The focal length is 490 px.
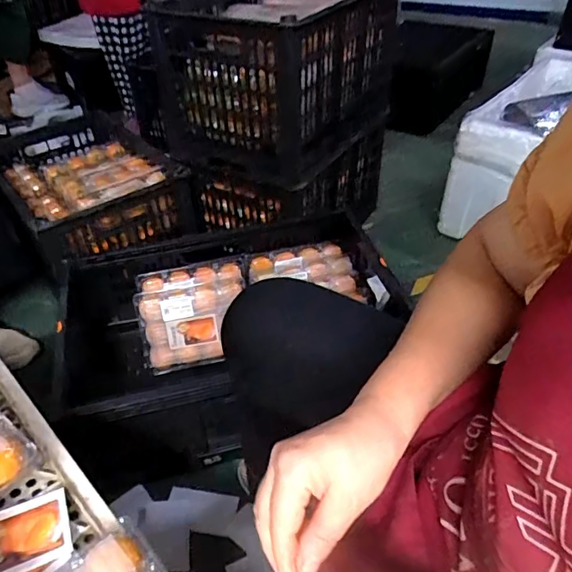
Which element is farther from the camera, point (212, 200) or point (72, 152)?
point (72, 152)

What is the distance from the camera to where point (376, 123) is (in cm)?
119.4

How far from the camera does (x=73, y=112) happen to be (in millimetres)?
1897

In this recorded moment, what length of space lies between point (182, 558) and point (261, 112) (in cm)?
79.5

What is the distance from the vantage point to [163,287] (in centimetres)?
96.2

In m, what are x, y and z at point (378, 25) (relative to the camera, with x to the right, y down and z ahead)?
(0.195, -0.549, 1.085)

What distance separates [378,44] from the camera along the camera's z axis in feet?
3.666

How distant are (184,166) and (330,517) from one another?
914mm

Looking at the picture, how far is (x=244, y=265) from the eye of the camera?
3.313ft

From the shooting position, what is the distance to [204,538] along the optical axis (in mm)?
736

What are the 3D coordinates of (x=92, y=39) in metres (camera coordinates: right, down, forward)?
(-0.682, -0.863, 1.771)

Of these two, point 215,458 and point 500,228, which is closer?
point 500,228

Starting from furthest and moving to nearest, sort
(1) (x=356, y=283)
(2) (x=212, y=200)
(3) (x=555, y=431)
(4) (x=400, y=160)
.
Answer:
(4) (x=400, y=160) → (2) (x=212, y=200) → (1) (x=356, y=283) → (3) (x=555, y=431)

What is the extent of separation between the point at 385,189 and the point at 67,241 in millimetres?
905

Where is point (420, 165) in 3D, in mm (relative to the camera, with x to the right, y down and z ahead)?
(443, -393, 1656)

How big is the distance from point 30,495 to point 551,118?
1156mm

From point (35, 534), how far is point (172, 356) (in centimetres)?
52.2

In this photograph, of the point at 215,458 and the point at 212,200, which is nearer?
the point at 215,458

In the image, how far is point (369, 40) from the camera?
1073 millimetres

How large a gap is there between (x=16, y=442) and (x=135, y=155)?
0.819 m

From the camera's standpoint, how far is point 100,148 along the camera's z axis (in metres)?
1.167

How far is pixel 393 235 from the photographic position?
1311 millimetres

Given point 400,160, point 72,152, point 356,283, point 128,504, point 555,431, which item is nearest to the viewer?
point 555,431
